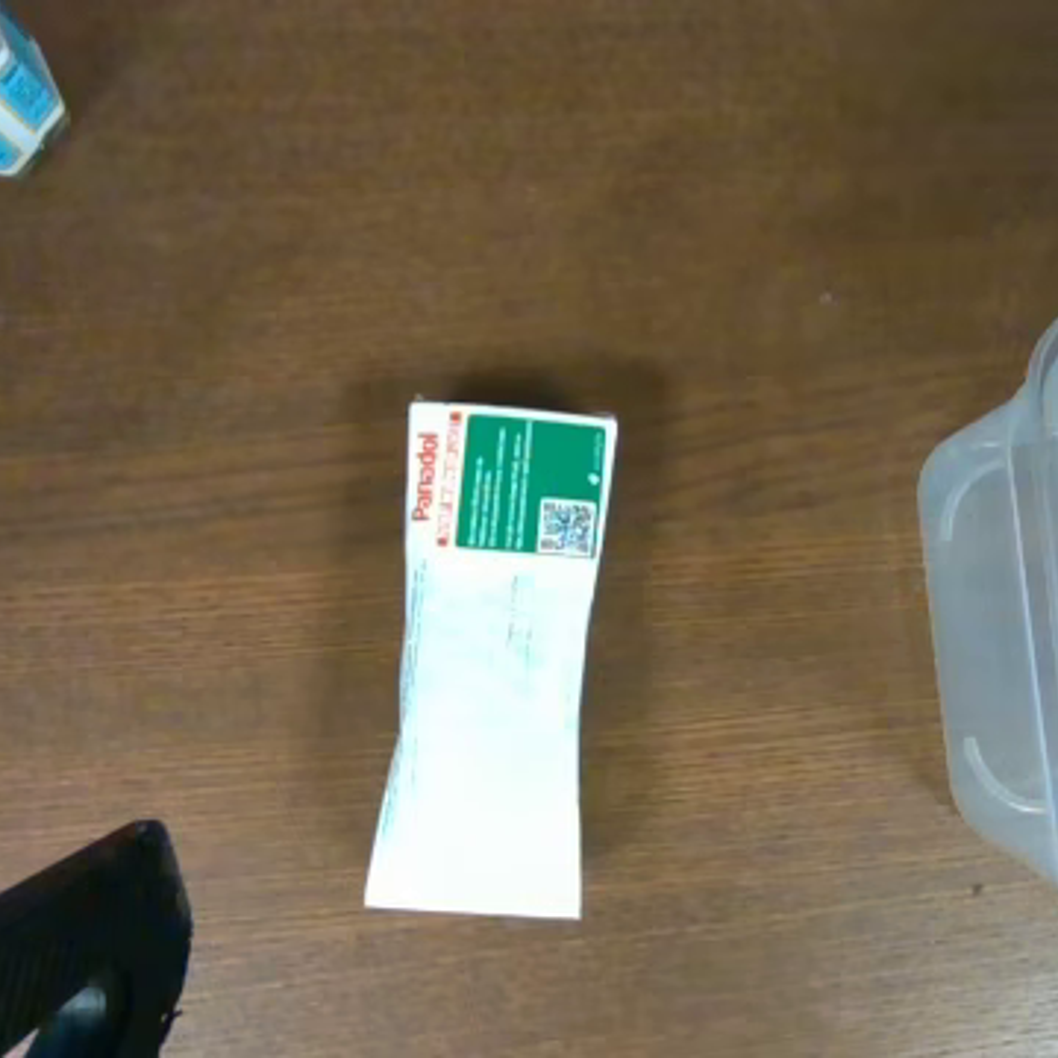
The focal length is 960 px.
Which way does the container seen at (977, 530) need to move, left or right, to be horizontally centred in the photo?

left

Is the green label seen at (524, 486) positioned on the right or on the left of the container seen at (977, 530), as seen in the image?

left

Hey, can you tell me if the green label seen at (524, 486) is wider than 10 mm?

yes

